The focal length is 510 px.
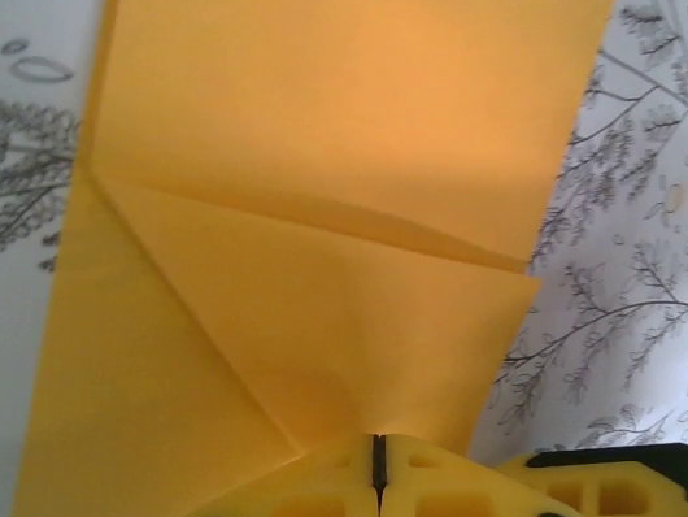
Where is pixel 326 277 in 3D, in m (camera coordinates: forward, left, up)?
(0.094, 0.003, -0.004)

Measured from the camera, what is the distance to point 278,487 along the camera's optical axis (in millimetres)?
71

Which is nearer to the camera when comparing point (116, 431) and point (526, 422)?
point (116, 431)

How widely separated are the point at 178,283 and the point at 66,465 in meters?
0.032

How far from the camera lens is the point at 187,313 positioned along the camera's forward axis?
0.270 feet

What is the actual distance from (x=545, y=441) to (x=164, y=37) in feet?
0.459

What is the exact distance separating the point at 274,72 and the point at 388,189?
3.0 centimetres

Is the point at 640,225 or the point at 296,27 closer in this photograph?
the point at 296,27

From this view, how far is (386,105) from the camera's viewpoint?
0.091 m

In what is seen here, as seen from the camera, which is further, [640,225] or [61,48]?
[640,225]

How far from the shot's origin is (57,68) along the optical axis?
0.066m

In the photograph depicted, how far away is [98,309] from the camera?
0.075m

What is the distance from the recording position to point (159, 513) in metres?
0.088

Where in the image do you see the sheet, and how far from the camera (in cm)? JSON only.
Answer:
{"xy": [339, 157], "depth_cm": 8.9}

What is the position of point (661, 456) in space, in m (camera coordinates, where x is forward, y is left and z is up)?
(0.105, -0.070, -0.043)

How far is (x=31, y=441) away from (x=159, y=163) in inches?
1.74

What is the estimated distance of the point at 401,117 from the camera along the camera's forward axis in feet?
0.307

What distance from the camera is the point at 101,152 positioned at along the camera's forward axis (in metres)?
0.071
